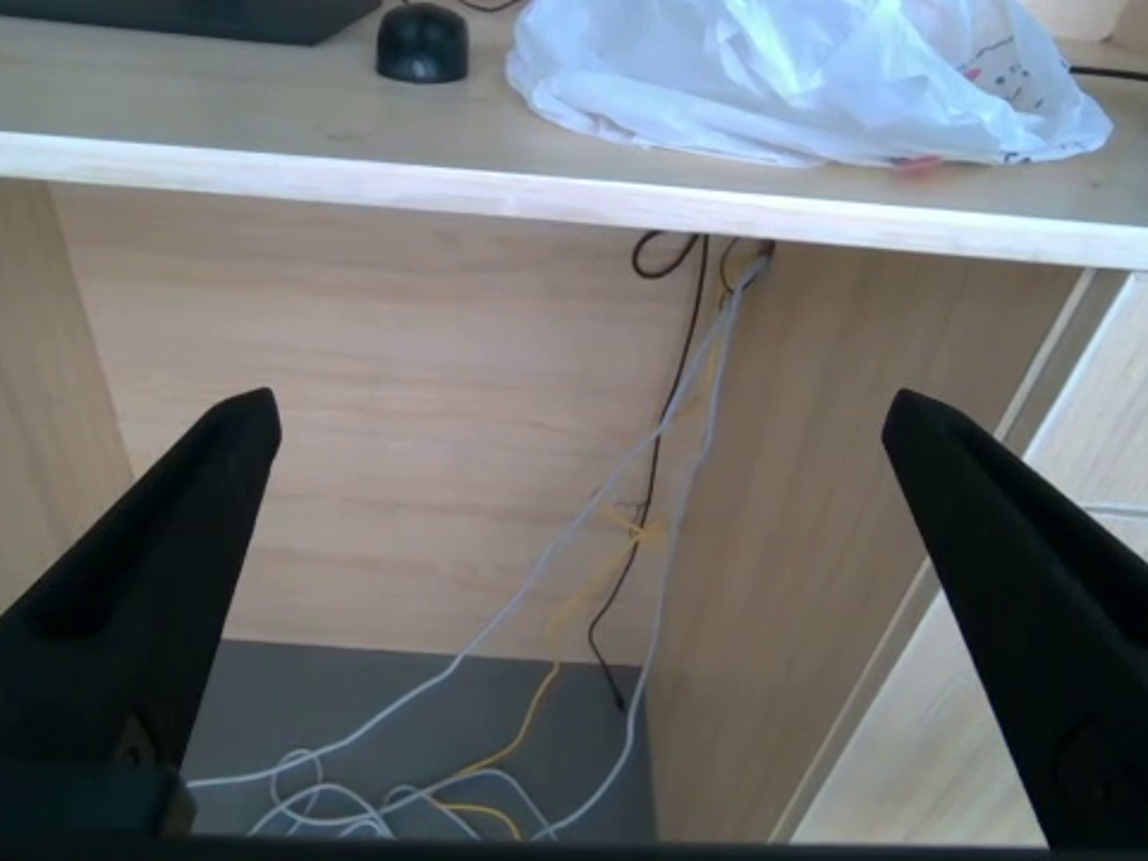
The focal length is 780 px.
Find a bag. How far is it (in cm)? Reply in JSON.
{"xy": [783, 82], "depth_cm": 28.9}
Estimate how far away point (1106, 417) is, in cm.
37.4
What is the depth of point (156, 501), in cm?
9.6
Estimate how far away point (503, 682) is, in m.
1.156
